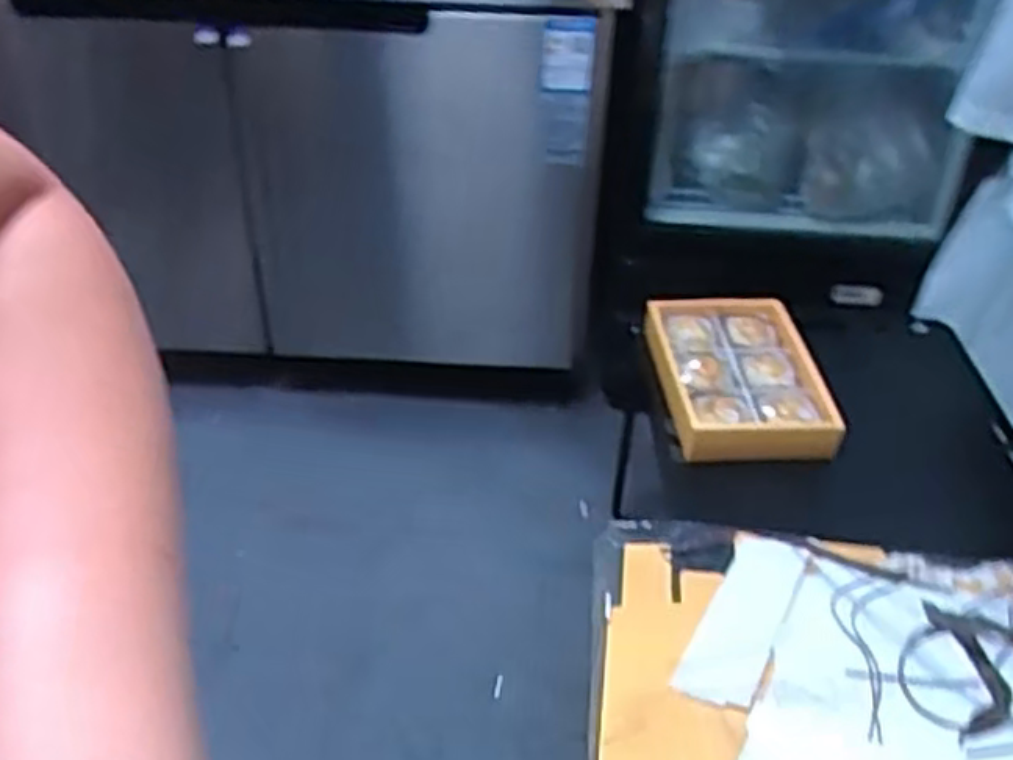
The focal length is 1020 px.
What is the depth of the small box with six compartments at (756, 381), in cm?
129.7
